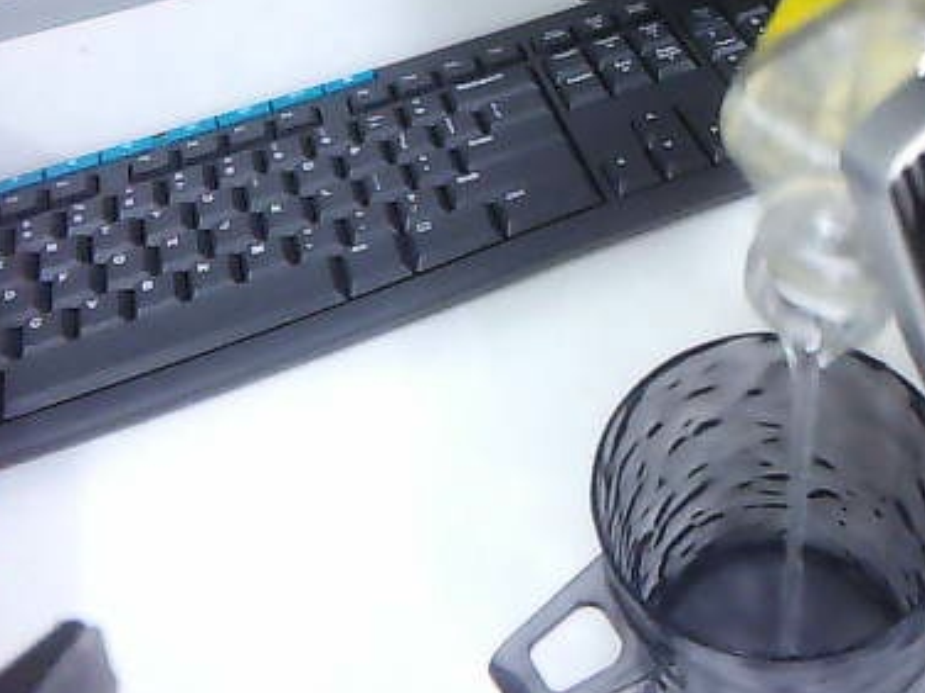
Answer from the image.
Q: If you kept only the pixel columns with index above width / 2, would the bottle at <864, 40> still be visible?
A: yes
Q: To shove the black keyboard at <35, 311> toward the middle of the image, which side of it do you press on, left or right?
A: left
